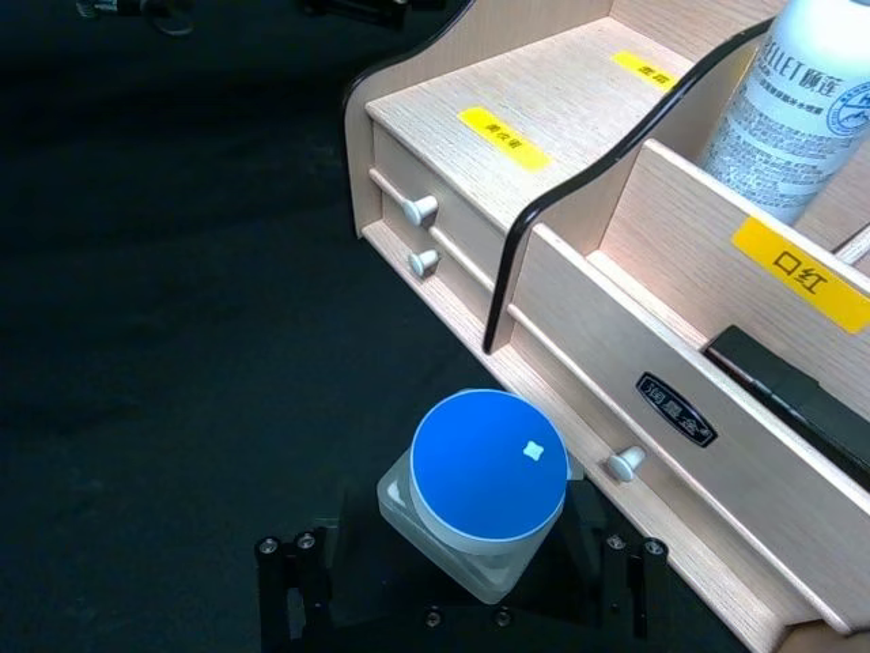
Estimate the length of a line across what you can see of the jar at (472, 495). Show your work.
Actual size ≈ 6.8 cm
Edges: (429, 559), (534, 406)
Apparent size = √((534 − 429)² + (559 − 406)²) = 186 px
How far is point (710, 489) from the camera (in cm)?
18.5
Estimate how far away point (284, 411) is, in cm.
24.7
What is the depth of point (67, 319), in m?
0.272
